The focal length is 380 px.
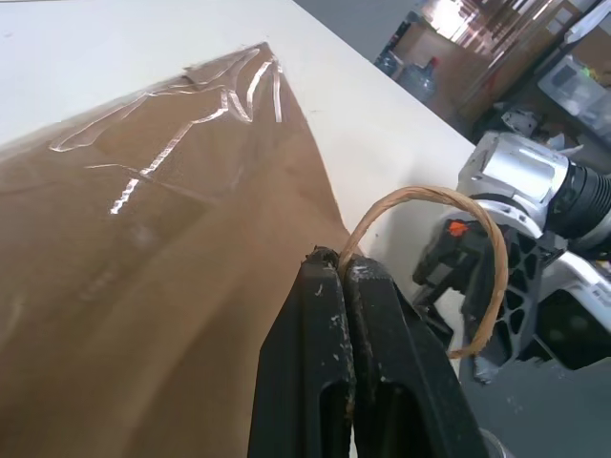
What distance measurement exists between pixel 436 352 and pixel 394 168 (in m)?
0.334

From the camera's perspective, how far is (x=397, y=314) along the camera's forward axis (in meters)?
0.067

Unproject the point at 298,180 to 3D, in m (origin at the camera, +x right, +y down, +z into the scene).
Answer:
(-0.005, -0.033, 0.247)

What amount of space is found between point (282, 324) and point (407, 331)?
0.022 meters

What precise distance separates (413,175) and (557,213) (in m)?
0.158

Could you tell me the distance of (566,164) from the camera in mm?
256

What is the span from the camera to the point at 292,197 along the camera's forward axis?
23.0cm

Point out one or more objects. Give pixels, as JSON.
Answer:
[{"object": "tan handle", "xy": [500, 262]}]

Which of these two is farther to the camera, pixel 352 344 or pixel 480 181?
pixel 480 181

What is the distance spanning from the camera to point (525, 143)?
0.259 m

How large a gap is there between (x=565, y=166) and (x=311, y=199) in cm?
17.5

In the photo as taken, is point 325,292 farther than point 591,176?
No

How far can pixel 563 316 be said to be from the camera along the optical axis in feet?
0.661

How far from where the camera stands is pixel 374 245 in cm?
27.3

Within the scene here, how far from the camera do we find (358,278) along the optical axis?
7.6 cm

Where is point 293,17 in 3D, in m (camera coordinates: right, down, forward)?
(-0.017, -0.298, 0.522)

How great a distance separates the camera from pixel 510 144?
256mm
